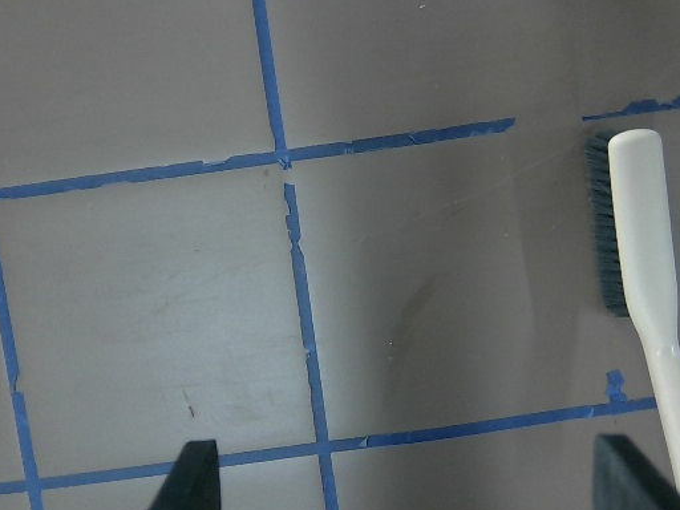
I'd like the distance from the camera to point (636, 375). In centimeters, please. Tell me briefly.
In camera coordinates, point (636, 375) has a depth of 49.8 cm.
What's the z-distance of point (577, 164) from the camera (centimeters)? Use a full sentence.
Relative to the camera, point (577, 164) sits at a depth of 48.0 cm.
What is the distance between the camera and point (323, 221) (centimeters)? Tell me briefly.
The scene depth at point (323, 221) is 48.9 cm.
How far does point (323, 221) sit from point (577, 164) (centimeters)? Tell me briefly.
As the crow flies, point (577, 164) to point (323, 221) is 20.5 cm.
